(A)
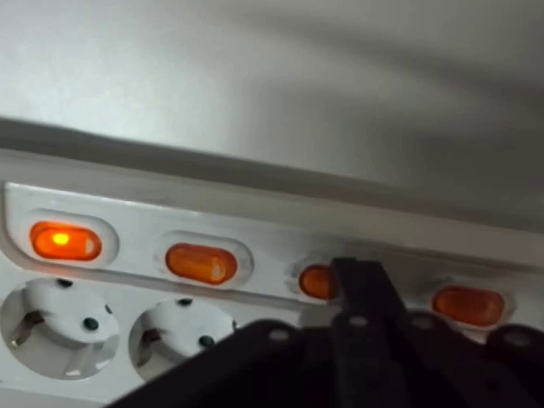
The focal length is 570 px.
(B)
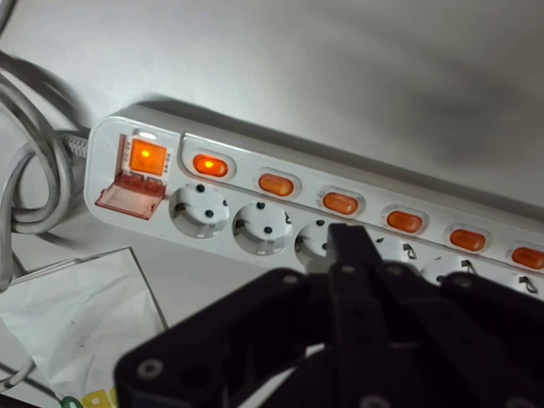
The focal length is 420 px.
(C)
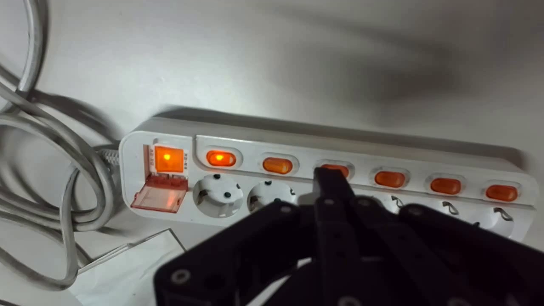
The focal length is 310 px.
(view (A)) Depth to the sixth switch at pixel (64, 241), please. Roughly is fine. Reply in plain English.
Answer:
17 cm or so.
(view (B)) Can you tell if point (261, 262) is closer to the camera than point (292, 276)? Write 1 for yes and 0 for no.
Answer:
0
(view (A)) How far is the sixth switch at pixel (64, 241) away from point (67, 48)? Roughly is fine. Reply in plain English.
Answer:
6 cm
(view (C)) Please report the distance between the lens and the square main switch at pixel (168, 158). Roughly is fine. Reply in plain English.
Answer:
It's about 23 cm away.
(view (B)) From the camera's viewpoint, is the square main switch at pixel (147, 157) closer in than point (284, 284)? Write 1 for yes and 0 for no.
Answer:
0
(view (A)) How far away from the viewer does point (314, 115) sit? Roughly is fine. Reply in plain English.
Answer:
That's 20 cm.
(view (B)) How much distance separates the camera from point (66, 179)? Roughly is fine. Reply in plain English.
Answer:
Around 28 cm.
